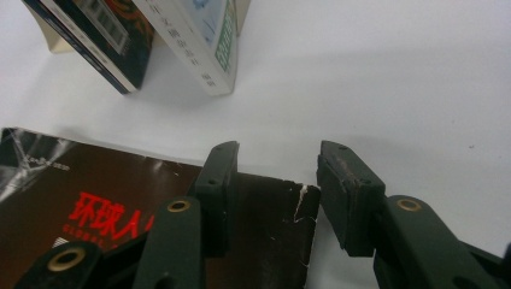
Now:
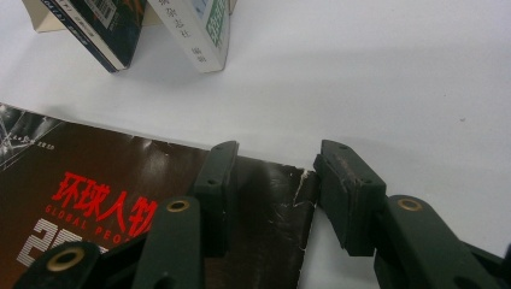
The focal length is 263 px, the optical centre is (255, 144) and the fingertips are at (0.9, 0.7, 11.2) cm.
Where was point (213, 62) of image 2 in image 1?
[223, 85]
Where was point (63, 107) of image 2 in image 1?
[77, 129]
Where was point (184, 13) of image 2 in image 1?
[194, 44]
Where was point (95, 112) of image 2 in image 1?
[109, 134]
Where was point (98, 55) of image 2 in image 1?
[110, 79]
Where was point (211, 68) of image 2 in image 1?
[220, 91]
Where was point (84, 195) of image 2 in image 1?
[100, 215]
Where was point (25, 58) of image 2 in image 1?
[42, 79]
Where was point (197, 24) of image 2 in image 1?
[206, 52]
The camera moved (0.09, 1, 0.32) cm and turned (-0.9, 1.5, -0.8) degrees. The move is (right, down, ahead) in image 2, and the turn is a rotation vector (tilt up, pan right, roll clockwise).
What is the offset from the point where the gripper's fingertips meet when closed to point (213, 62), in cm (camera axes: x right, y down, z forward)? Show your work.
Match in image 1: (223, 85)
Lens distortion: small
With the camera's turn undone = (223, 85) rotated by (0.9, -1.5, 0.8) degrees = (217, 80)
Parallax in y = 80 - 62 = 18 px
Pixels from centre = 80 - 144 = -64 px
Depth = (focal length * move down - pixels from centre * move ahead) / parallax = (263 * 1 - (-64) * 0.32) / 18 = (263 - (-20.48)) / 18 = 283.48 / 18 = 15.7 cm
Right of the camera = (x - centre x) * depth / focal length = (213 - 255) * 15.7 / 263 = -2.5 cm
Down from the camera = (y - centre y) * depth / focal length = (62 - 144) * 15.7 / 263 = -4.9 cm
From the fingertips = (right, down, depth) - fingertips = (-2.5, -4.9, 15.7) - (0.9, 0.7, 11.2) = (-3.4, -5.6, 4.5) cm
Would the fingertips close on that exact spot? no
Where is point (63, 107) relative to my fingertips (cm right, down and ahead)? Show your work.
Match in image 1: (77, 129)
Lens distortion: small
With the camera's turn undone = (77, 129) rotated by (0.9, -1.5, 0.8) degrees = (67, 122)
Parallax in y = 122 - 107 = 15 px
Pixels from centre = 122 - 144 = -22 px
Depth = (focal length * move down - pixels from centre * move ahead) / parallax = (263 * 1 - (-22) * 0.32) / 15 = (263 - (-7.04)) / 15 = 270.04 / 15 = 18.0 cm
Right of the camera ~ -13.3 cm
Down from the camera ~ -2.6 cm
From the fingertips = (right, down, depth) - fingertips = (-13.3, -2.6, 18.0) - (0.9, 0.7, 11.2) = (-14.2, -3.3, 6.8) cm
Would the fingertips close on that exact spot? no
